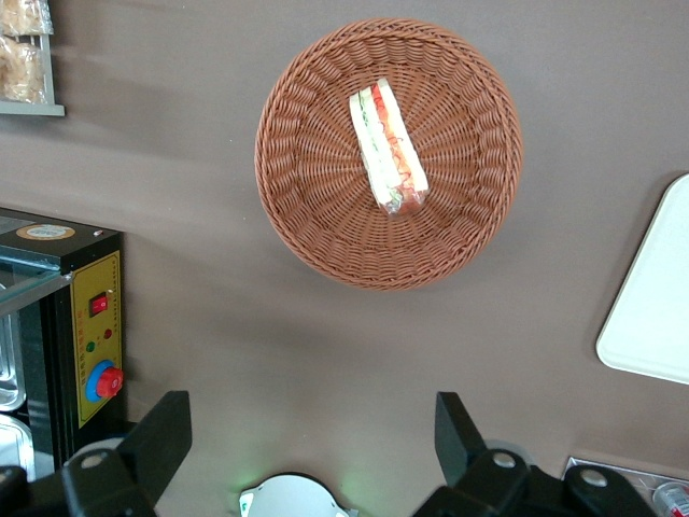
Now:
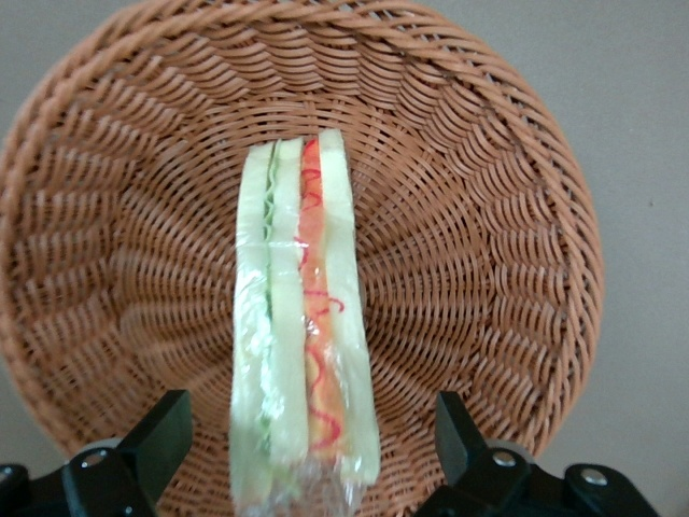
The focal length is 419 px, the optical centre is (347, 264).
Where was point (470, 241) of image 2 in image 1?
[458, 113]
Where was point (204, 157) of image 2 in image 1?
[328, 109]
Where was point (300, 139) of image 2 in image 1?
[369, 87]
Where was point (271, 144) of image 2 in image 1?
[357, 93]
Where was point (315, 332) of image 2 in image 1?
[394, 148]
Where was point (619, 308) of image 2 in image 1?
[549, 127]
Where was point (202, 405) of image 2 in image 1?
[351, 232]
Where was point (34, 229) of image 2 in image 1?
[271, 157]
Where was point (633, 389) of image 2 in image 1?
[572, 170]
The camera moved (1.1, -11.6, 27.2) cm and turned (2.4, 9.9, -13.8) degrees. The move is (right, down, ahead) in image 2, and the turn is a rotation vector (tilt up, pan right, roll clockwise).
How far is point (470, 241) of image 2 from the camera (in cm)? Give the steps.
In image 1: (458, 113)
Lens distortion: small
With the camera's turn undone = (458, 113) rotated by (-2.4, -9.9, 13.8) degrees = (412, 158)
Parallax in y = 158 − 241 = -83 px
Pixels from centre = 158 − 264 = -106 px
Depth = (focal length × move down − pixels from centre × move ahead) / parallax = (419 × (-11.6) − (-106) × 27.2) / (-83) = (-4860.4 − (-2883.2)) / (-83) = -1977.2 / (-83) = 23.8 cm
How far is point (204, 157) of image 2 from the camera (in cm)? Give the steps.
In image 1: (328, 109)
Lens distortion: small
With the camera's turn undone = (328, 109) rotated by (-2.4, -9.9, 13.8) degrees = (292, 118)
Parallax in x = 292 − 204 = 88 px
Pixels from centre = 292 − 347 = -55 px
Depth = (focal length × move right − pixels from centre × move ahead) / parallax = (419 × 1.1 − (-55) × 27.2) / 88 = (460.9 − (-1496)) / 88 = 1956.9 / 88 = 22.2 cm
